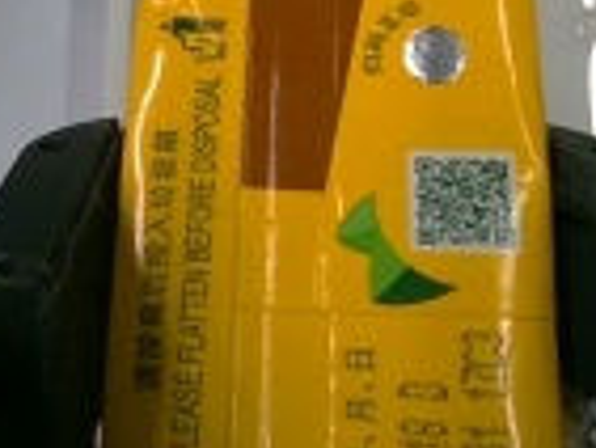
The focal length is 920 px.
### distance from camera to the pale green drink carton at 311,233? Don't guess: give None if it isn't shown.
None

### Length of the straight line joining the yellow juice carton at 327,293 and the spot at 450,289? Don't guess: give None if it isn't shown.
About 0.010 m.

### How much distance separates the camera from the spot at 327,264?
About 0.074 m.

